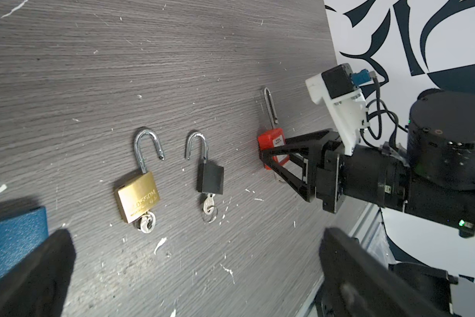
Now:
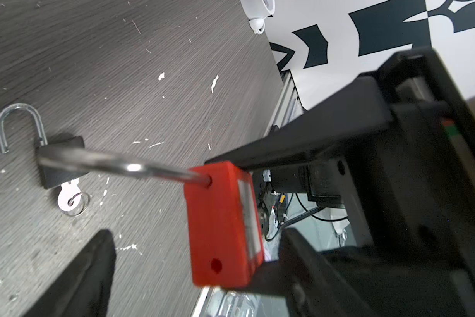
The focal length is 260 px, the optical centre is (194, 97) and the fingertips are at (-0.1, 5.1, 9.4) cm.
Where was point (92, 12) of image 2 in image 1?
[241, 91]
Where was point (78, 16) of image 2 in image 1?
[234, 92]
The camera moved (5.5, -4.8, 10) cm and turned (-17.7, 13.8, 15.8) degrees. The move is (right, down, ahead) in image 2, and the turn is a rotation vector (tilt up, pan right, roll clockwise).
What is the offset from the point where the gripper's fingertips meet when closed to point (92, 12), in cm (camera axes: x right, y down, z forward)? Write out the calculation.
Match in image 1: (241, 91)
Lens distortion: small
With the camera's turn undone = (241, 91) rotated by (17.7, -13.8, -15.8) degrees = (164, 4)
Shift in x = 164 - 92 = 72 px
Pixels from centre = 164 - 194 = -30 px
Depth = (focal length * move right - pixels from centre * move ahead) / shift = (260 * 5.5 - (-30) * 10) / 72 = (1430 - (-300)) / 72 = 1730 / 72 = 24.0 cm
Right of the camera: about -9.5 cm
Down from the camera: about -7.3 cm
From the fingertips = (right, down, depth) - fingertips = (-9.5, -7.3, 24.0) - (-0.1, 5.1, 9.4) = (-9.4, -12.4, 14.6) cm
If I closed now, would that point be between the fingertips? no
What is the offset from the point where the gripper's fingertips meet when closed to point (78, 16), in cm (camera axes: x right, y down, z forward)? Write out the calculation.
Match in image 1: (234, 92)
Lens distortion: small
With the camera's turn undone = (234, 92) rotated by (17.7, -13.8, -15.8) degrees = (157, 7)
Shift in x = 157 - 78 = 79 px
Pixels from centre = 157 - 194 = -37 px
Depth = (focal length * move right - pixels from centre * move ahead) / shift = (260 * 5.5 - (-37) * 10) / 79 = (1430 - (-370)) / 79 = 1800 / 79 = 22.8 cm
Right of the camera: about -10.3 cm
Down from the camera: about -6.6 cm
From the fingertips = (right, down, depth) - fingertips = (-10.3, -6.6, 22.8) - (-0.1, 5.1, 9.4) = (-10.2, -11.7, 13.4) cm
If I closed now, would that point be between the fingertips? no
